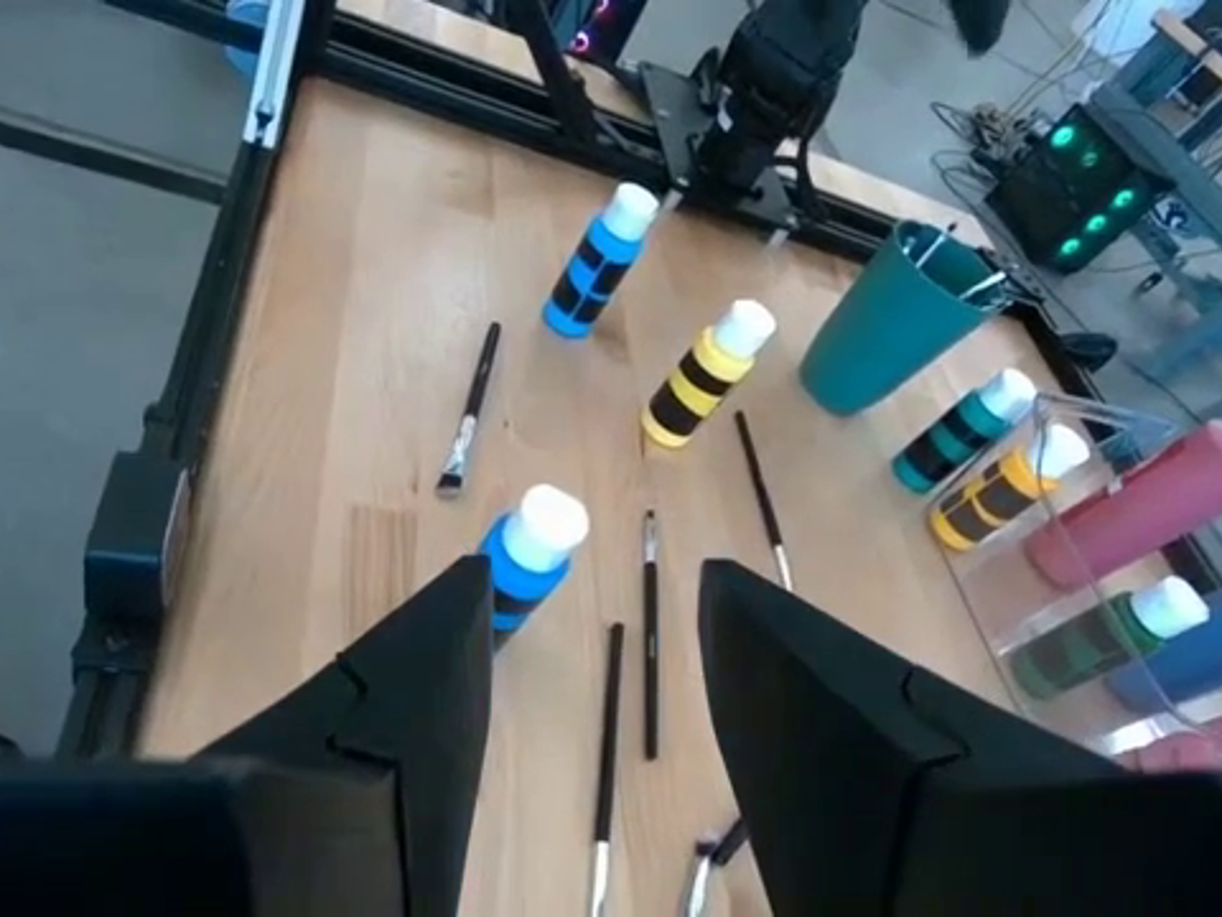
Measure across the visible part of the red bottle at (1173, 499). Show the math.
Real size ≈ 4.5 cm
Edges: (1152, 463), (1190, 529)
Size in the image = √((1190 - 1152)² + (529 - 463)²) = 76 px
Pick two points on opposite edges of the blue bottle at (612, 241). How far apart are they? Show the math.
Real size ≈ 10.1 cm
Edges: (560, 332), (643, 188)
Size in the image = √((643 - 560)² + (332 - 188)²) = 166 px
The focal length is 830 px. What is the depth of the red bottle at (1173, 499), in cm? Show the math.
Distance from the camera = focal length × real size / size in the image = 830 × 4.5 / 76 = 49.1 cm
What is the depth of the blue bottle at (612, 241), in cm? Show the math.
Distance from the camera = focal length × real size / size in the image = 830 × 10.1 / 166 = 50.5 cm
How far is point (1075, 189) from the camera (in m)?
3.165
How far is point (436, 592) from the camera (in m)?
0.093
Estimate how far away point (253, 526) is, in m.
0.366
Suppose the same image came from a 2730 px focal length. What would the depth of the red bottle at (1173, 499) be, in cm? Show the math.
Distance from the camera = focal length × real size / size in the image = 2730 × 4.5 / 76 = 161.6 cm
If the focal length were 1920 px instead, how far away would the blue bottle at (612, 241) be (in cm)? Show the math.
Distance from the camera = focal length × real size / size in the image = 1920 × 10.1 / 166 = 116.8 cm
